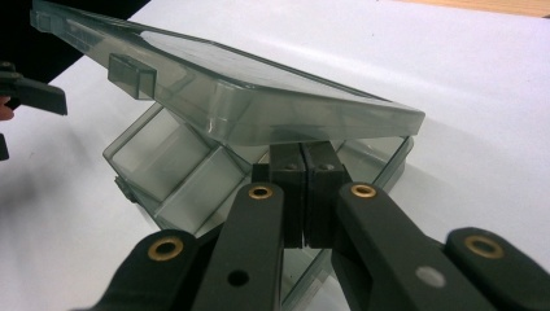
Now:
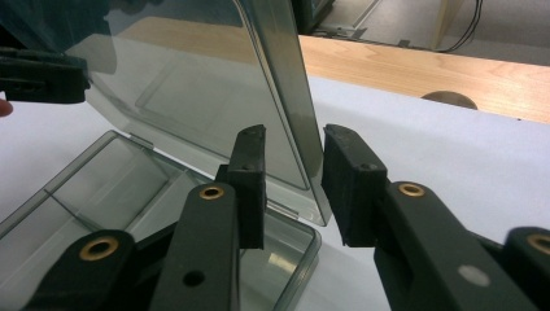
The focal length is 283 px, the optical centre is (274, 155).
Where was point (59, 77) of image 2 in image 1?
moved
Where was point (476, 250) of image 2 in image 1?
on the gripper
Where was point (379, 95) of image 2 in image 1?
[483, 17]
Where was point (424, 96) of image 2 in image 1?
[543, 18]
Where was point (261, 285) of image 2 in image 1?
hidden
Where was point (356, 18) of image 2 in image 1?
out of view
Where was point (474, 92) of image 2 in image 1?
out of view
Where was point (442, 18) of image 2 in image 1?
out of view
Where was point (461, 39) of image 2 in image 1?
out of view
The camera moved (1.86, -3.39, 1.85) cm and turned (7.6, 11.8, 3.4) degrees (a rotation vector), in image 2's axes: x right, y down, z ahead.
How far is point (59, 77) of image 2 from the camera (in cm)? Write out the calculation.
Match in image 1: it moved, so can't triangulate
Estimated depth ≈ 17.6 cm
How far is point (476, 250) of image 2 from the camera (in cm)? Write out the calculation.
Match in image 1: it moves with the camera, so can't triangulate
Estimated depth ≈ 5.3 cm
